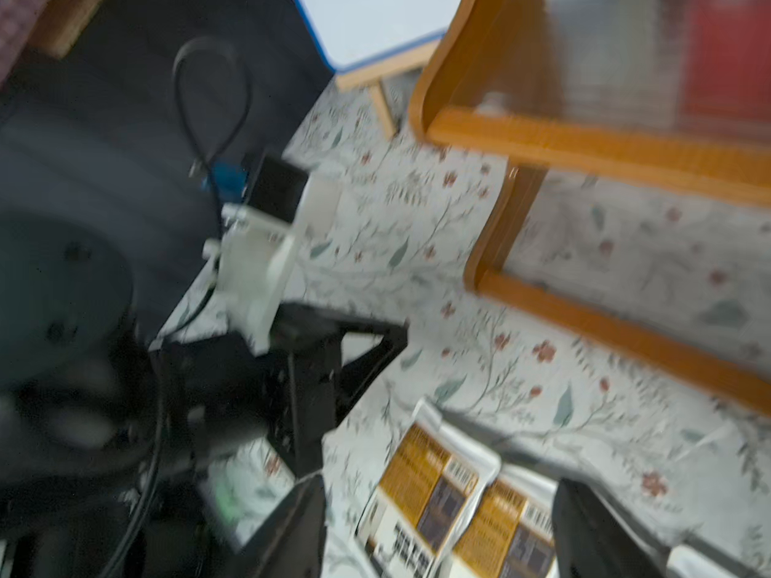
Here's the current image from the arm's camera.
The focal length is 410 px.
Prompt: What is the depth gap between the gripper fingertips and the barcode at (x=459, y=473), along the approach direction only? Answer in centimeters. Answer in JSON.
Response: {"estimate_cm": 15.3}

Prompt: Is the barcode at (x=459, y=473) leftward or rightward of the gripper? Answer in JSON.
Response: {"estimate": "right"}

